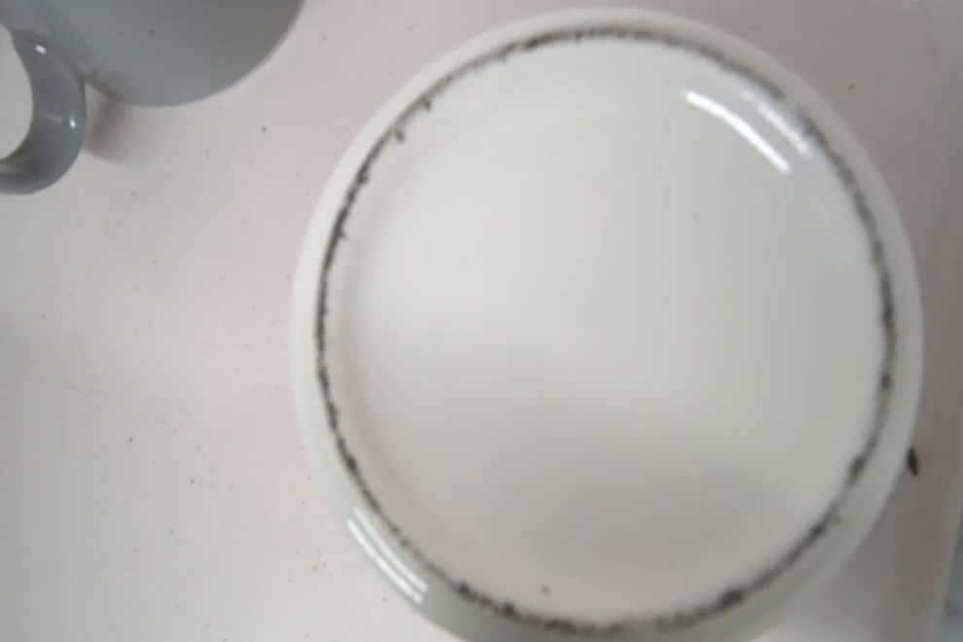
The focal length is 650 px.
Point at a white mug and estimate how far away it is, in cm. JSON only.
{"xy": [607, 308], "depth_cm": 8.1}
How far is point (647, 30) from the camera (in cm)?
8.3
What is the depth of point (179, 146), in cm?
17.6
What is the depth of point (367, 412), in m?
0.08
